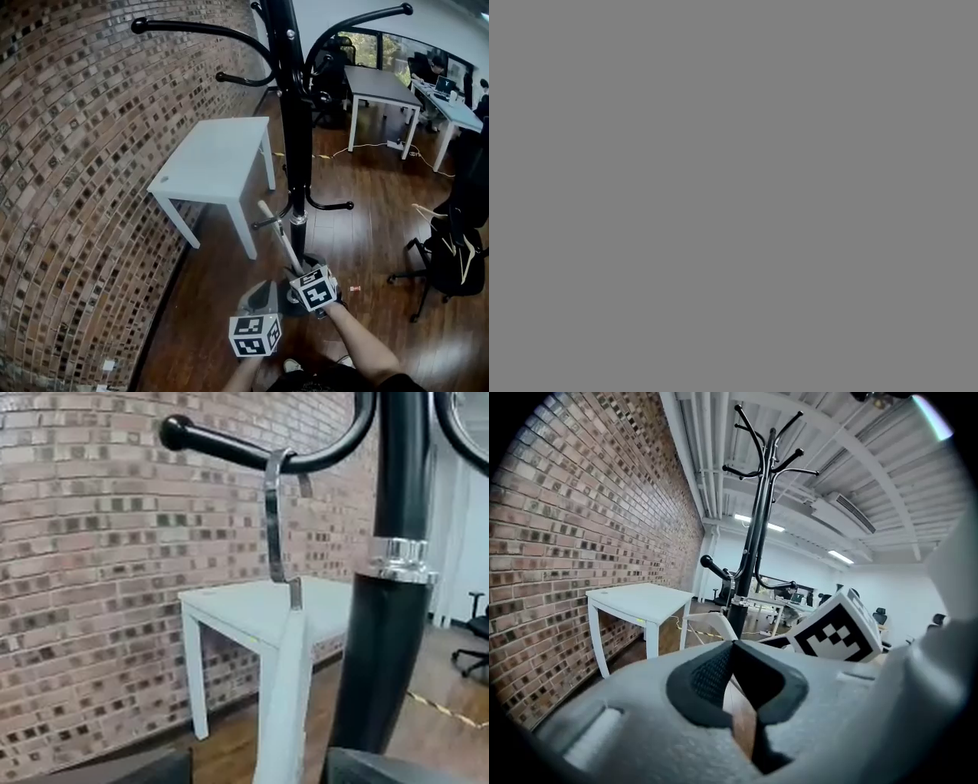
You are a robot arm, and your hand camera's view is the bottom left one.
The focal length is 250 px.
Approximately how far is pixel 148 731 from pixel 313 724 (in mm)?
860

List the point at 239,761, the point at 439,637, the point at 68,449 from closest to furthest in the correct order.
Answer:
1. the point at 68,449
2. the point at 239,761
3. the point at 439,637

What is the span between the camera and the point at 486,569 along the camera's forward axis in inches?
89.82

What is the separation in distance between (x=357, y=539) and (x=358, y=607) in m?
1.84

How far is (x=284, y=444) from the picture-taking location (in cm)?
123.6

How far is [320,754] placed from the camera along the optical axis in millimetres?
1016

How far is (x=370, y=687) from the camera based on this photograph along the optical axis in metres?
0.14

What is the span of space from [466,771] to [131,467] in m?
1.96

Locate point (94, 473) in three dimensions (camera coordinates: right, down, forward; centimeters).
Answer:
(-50.4, -39.7, 78.5)

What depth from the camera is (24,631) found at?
0.71m

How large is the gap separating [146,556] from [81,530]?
0.25 meters

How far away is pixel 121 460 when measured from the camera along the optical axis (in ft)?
2.72

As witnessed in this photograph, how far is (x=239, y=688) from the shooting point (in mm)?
1339

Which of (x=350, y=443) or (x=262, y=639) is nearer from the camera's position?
(x=350, y=443)

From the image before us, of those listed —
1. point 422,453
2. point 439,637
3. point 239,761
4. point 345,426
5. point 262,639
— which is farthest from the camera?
point 439,637

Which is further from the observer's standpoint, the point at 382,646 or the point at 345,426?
the point at 345,426

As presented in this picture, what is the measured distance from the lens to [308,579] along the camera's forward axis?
137.7 centimetres

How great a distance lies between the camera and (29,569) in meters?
0.71

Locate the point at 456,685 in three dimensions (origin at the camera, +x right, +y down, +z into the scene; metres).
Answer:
(1.606, 0.692, 1.466)

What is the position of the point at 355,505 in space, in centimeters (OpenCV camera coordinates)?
(77.0, -59.9, 169.1)

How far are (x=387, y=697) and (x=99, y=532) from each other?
950 mm

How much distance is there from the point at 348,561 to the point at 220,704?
1.31m

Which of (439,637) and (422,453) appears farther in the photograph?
(439,637)
